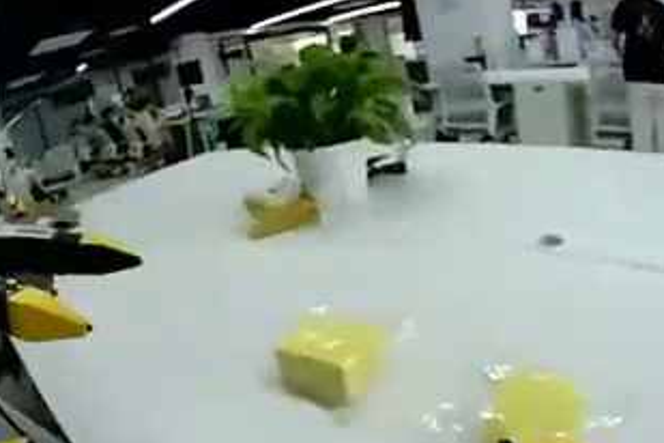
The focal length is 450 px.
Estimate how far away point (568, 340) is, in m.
0.365
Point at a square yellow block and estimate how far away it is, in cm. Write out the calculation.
Location: (327, 360)
Endpoints: (280, 342), (376, 374)
Apparent size = sqrt((376 - 280)^2 + (374 - 342)^2) = 101 px
True size ≈ 9.4 cm
Depth = focal length * true size / apparent size = 450 * 9.4 / 101 = 41.9 cm
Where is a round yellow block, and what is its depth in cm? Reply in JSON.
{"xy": [536, 409], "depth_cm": 26.4}
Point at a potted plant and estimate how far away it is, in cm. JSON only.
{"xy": [325, 110], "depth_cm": 72.1}
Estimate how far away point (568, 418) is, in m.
0.246
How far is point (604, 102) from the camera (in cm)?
230.7
